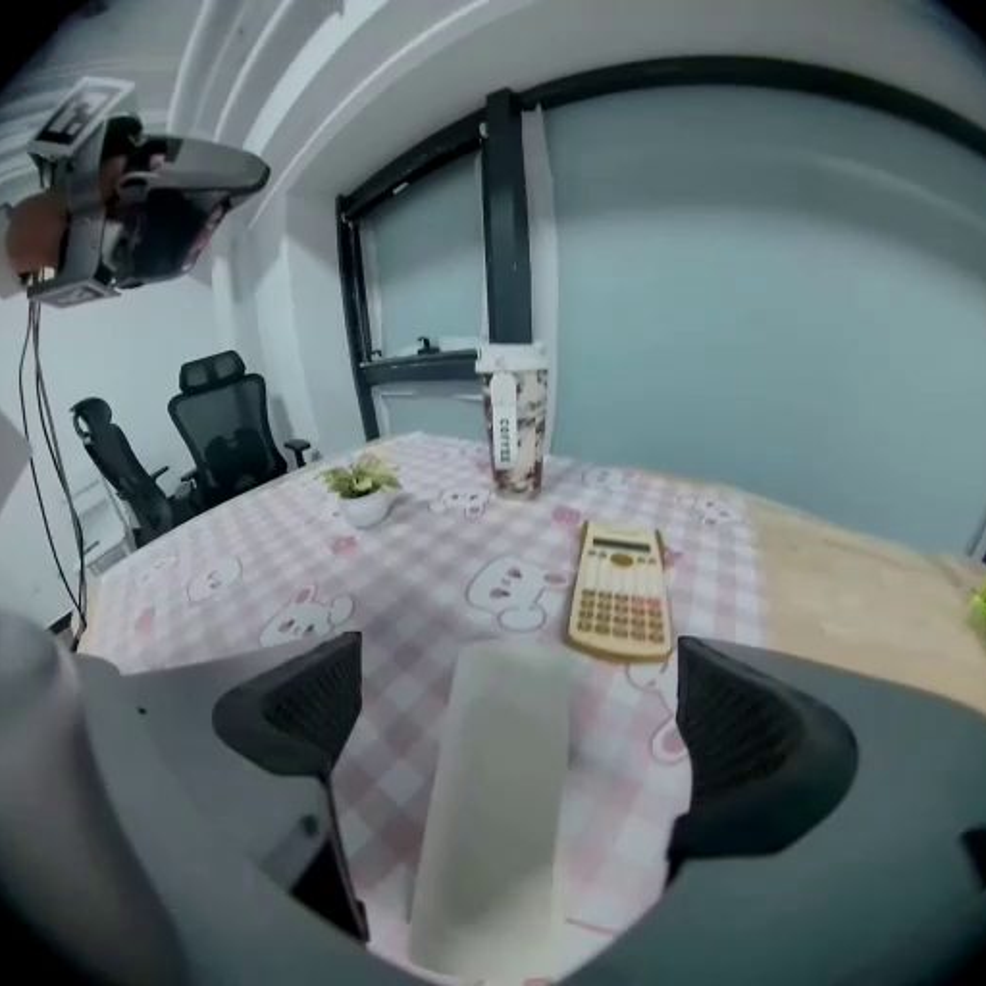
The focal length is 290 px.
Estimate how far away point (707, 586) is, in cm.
22.6
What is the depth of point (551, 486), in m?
0.416
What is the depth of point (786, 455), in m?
0.600
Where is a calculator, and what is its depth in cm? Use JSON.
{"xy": [621, 590], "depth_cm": 21.3}
